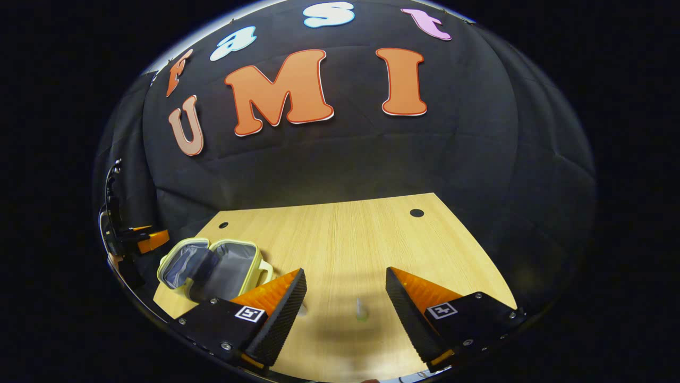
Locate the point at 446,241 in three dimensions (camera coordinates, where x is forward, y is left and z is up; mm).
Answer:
(429, -317, -154)

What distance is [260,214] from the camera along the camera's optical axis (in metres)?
0.702

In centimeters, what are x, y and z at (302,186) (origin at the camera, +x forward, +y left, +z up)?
(66.0, 15.3, 4.3)

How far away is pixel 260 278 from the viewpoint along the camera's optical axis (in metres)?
0.378

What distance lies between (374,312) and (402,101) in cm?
65.5

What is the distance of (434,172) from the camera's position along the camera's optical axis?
2.005ft

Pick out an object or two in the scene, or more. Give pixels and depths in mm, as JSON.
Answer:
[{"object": "open suitcase", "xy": [212, 263], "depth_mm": 395}, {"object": "wooden table", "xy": [350, 239], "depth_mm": 507}, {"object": "small tube", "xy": [362, 311], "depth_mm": 284}]

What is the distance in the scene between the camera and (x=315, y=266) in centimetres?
42.2

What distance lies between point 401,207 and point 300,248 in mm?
400

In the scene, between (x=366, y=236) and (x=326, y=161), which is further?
(x=326, y=161)

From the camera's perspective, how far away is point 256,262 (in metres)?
0.375

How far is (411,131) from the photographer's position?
0.511 m

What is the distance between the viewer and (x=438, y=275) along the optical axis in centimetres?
33.2

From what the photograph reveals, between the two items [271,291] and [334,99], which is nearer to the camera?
[271,291]

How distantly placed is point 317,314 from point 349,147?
554 millimetres

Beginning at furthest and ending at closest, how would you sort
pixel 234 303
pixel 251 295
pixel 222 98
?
pixel 222 98 > pixel 251 295 > pixel 234 303

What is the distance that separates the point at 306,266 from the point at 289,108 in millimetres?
535

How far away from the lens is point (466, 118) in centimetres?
44.9
